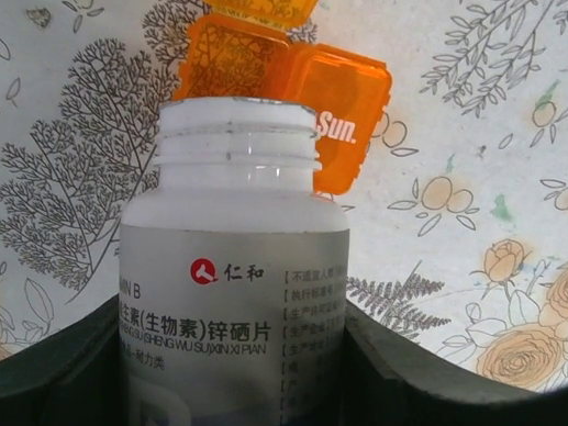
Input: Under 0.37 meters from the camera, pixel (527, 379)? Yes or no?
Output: yes
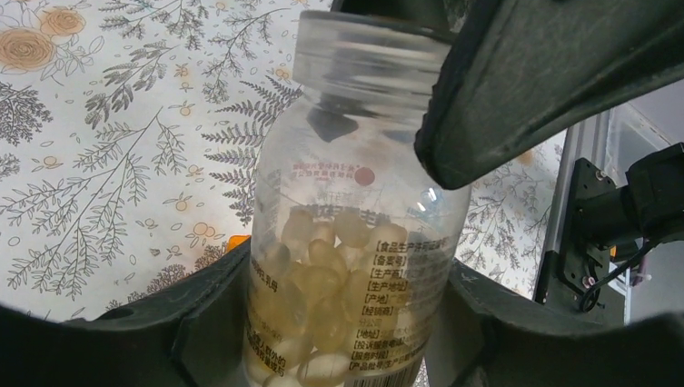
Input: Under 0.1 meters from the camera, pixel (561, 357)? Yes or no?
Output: yes
